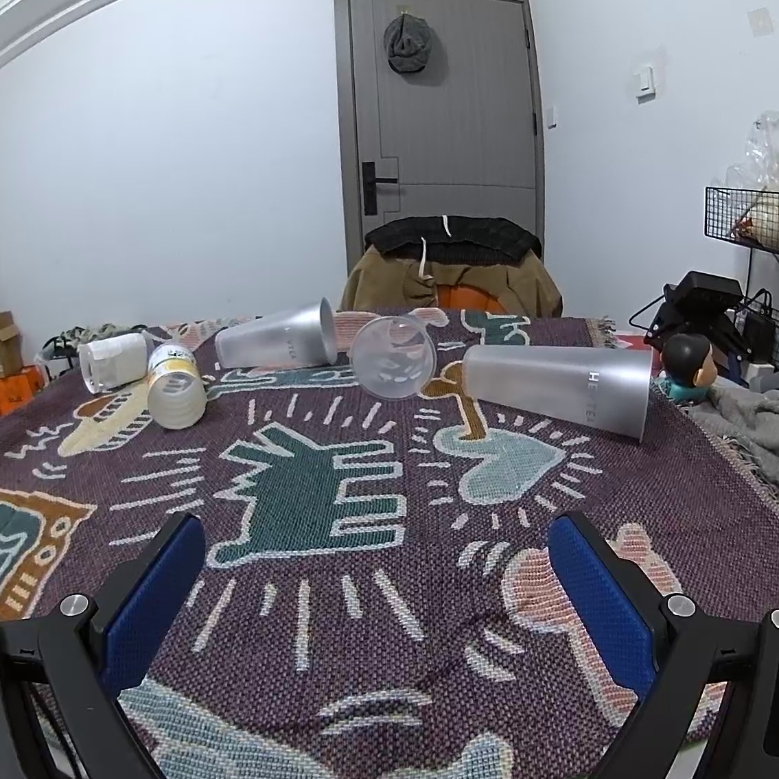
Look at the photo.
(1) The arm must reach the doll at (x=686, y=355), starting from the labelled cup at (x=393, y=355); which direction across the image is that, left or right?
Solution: right
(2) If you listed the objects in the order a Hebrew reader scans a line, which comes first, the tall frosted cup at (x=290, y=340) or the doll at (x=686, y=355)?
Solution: the doll
